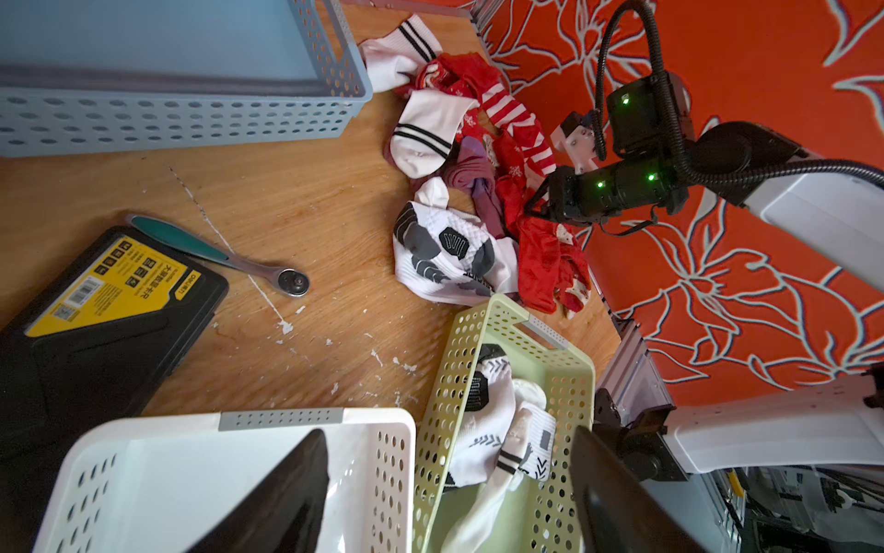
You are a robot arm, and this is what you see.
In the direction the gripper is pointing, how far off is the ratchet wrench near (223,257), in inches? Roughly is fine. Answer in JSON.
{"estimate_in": 8}
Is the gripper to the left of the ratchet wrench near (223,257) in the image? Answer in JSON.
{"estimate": false}
